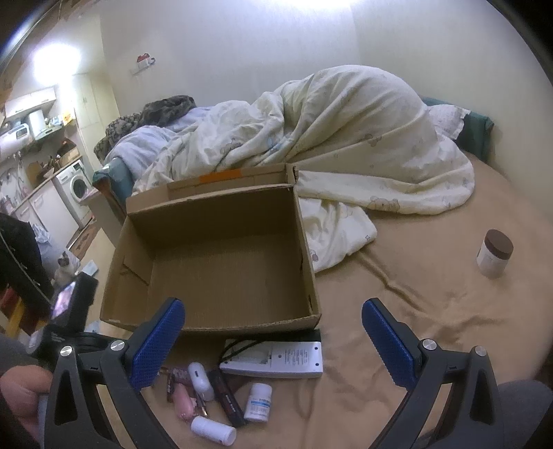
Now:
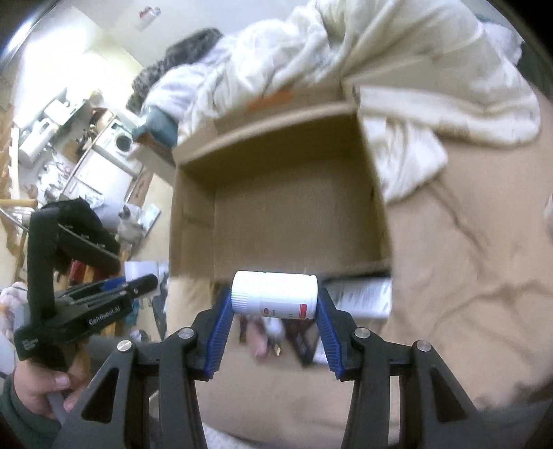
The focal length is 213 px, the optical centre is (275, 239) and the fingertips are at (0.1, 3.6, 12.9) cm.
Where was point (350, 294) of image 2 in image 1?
[278, 356]
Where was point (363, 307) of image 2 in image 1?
[294, 367]
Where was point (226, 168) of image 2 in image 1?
[170, 229]
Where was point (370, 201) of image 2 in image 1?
[300, 272]
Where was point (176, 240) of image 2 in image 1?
[112, 286]
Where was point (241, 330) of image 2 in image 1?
[169, 387]
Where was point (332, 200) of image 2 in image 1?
[264, 271]
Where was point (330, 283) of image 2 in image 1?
[258, 346]
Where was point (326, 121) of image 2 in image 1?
[267, 195]
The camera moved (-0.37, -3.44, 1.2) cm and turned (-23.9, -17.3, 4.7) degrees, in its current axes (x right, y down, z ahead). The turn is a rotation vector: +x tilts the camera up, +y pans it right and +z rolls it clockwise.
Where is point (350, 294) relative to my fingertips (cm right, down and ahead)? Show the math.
Same point in image 1: (278, 356)
Lens distortion: too large to triangulate
Estimated depth ≈ 24.0 cm
Right of the camera ≈ 9.1 cm
Down from the camera ≈ 6.6 cm
From the fingertips = (right, down, depth) − fingertips = (9.1, 6.6, 24.0) − (0.1, 3.6, 12.9) = (9.0, 3.0, 11.1) cm
Between the fingers? no
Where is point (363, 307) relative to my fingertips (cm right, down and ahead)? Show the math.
Same point in image 1: (294, 367)
Lens distortion: too large to triangulate
Estimated depth ≈ 22.7 cm
Right of the camera ≈ 10.5 cm
Down from the camera ≈ 8.1 cm
From the fingertips = (right, down, depth) − fingertips = (10.5, 8.1, 22.7) − (0.1, 3.6, 12.9) = (10.4, 4.5, 9.8) cm
Between the fingers? no
